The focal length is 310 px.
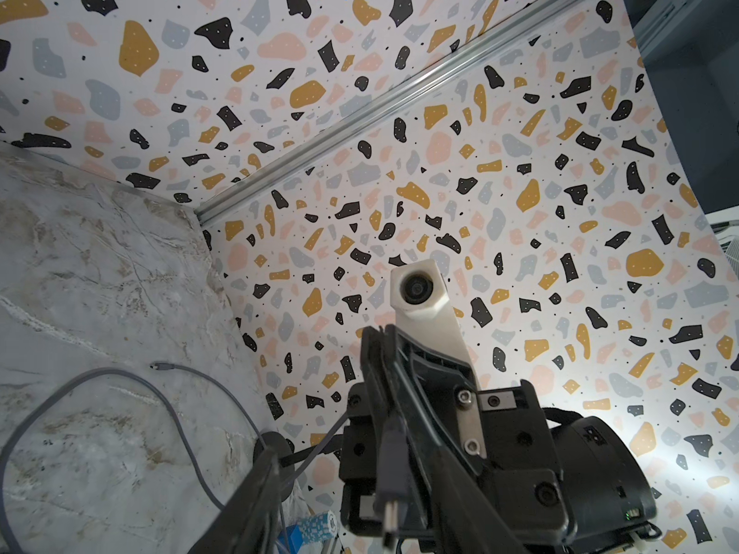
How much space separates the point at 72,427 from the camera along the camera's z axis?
293mm

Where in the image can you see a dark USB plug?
(389, 471)

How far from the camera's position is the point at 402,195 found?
68.1cm

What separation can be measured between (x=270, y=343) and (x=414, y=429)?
2.111ft

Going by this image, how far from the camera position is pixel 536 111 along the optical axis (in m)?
0.66

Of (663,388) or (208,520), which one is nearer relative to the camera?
(208,520)

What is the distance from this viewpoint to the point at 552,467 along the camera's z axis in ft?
0.43

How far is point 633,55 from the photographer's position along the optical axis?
25.43 inches

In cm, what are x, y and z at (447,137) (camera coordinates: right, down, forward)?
(16.1, -27.1, 67.1)

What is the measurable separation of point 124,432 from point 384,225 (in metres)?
0.54

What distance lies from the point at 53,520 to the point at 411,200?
666mm

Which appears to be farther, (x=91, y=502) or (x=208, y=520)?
(x=208, y=520)

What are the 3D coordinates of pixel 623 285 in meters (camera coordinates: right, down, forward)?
(0.517, 0.018, 0.663)

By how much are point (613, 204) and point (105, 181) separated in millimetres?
923

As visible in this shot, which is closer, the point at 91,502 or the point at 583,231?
the point at 91,502

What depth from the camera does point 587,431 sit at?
18.9cm

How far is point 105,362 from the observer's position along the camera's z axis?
0.35m

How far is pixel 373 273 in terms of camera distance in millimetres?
687
